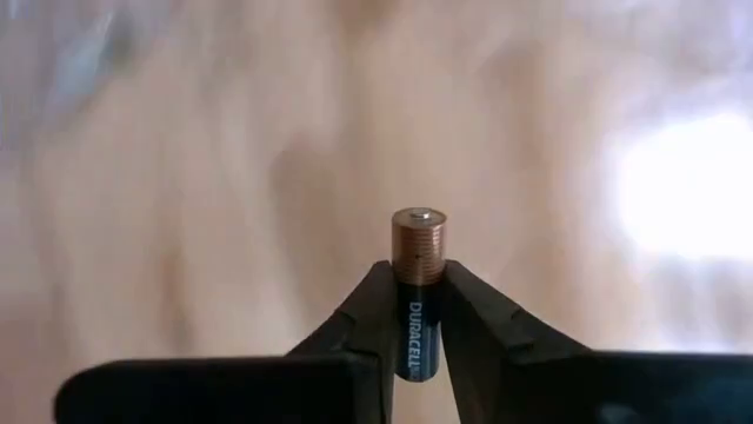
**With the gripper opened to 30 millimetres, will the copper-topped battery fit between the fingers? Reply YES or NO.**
YES

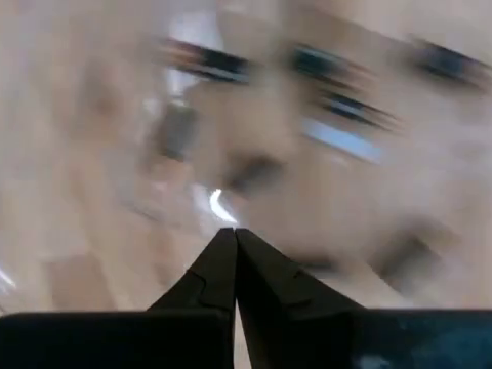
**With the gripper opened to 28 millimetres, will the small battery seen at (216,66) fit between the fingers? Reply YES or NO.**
YES

